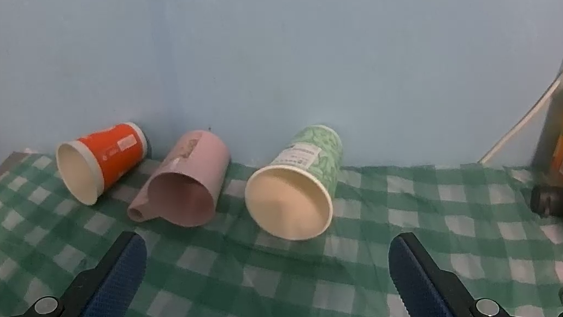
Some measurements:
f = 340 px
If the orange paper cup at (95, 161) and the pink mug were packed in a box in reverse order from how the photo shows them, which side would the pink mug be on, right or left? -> left
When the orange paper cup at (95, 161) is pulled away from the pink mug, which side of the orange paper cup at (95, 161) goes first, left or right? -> left
